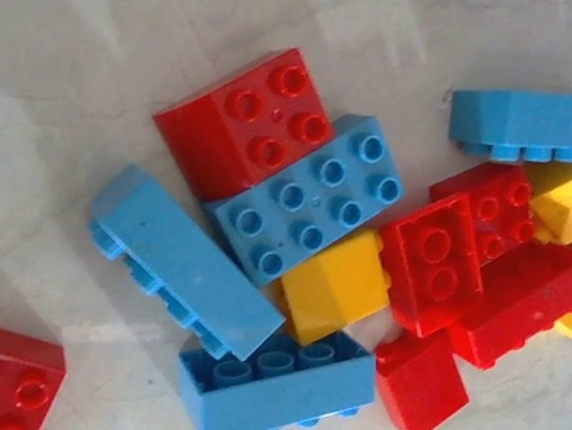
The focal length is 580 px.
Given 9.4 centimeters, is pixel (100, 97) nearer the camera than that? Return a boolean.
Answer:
False
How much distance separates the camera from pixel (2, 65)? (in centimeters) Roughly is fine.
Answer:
About 16 centimeters.
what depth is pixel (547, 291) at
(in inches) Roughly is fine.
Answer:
About 9 inches.
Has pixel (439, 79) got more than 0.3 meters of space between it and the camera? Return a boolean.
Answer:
False
